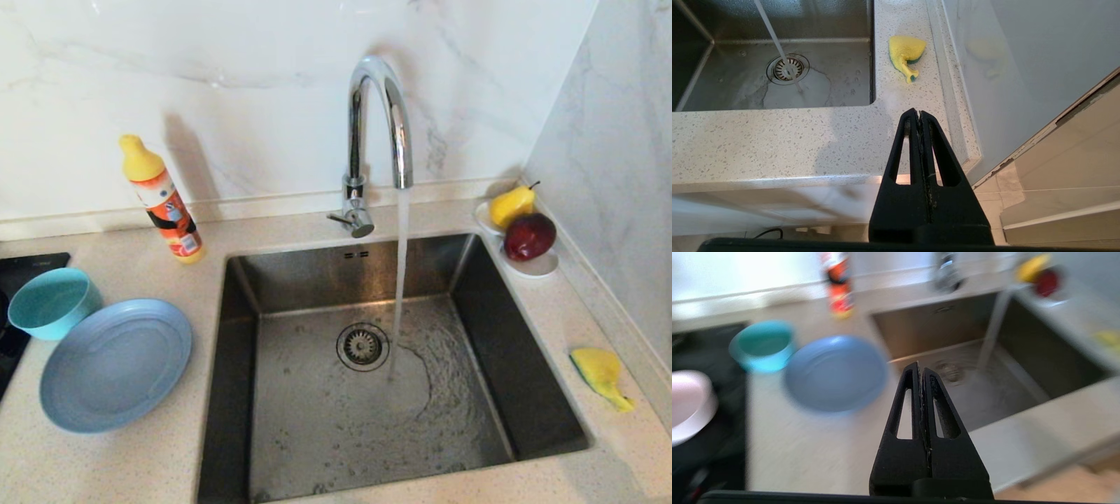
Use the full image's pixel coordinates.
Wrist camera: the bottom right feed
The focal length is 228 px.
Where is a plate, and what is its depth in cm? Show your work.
Position in the image: (835, 373)
Edges: (784, 376), (887, 371)
Size in pixels = √((887 − 784)² + (376 − 371)²) = 103 px
Actual size ≈ 20.9 cm
Depth = focal length × actual size ÷ size in pixels = 228 × 20.9 ÷ 103 = 46.3 cm
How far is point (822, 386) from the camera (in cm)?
47.2
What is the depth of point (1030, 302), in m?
0.726
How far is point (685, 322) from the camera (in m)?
0.574
